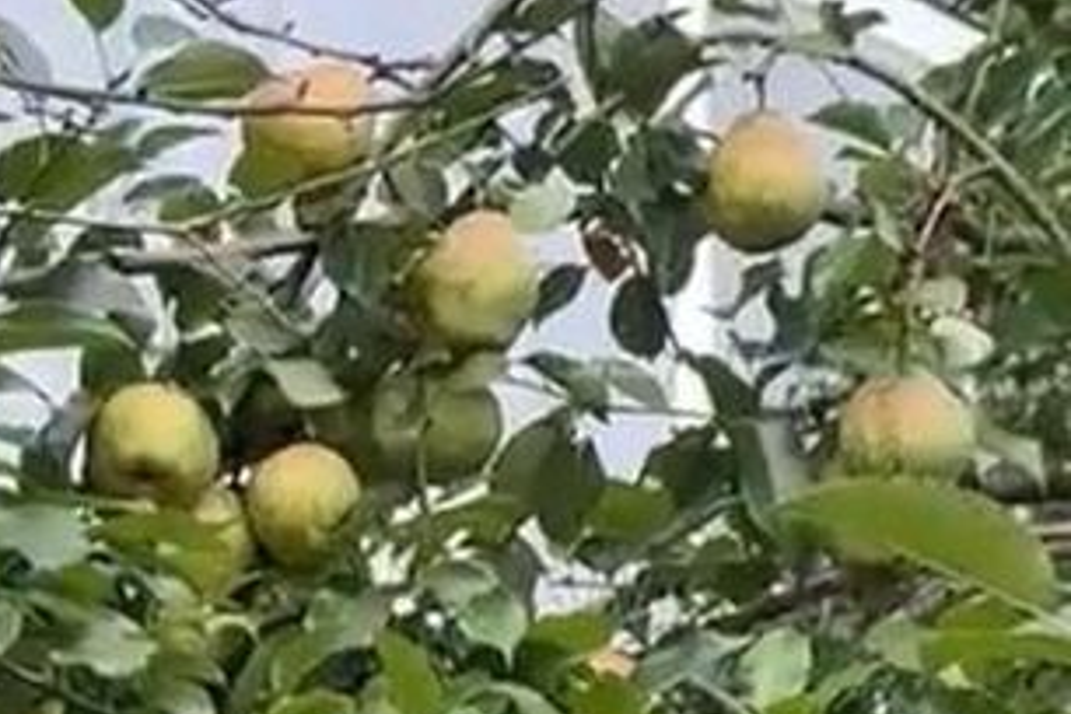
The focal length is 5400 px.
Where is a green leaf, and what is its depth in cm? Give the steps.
Location: (932, 533)
Edges: (799, 495), (1051, 572)
Span in pixels = √((1051 - 799)² + (572 - 495)²) = 264 px
Physical span ≈ 8.0 cm
Distance from the camera = focal length · physical span / span in pixels = 5400 · 8.0 / 264 = 163.6 cm
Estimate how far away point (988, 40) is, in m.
2.322
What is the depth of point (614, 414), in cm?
222.3
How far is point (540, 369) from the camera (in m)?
2.220
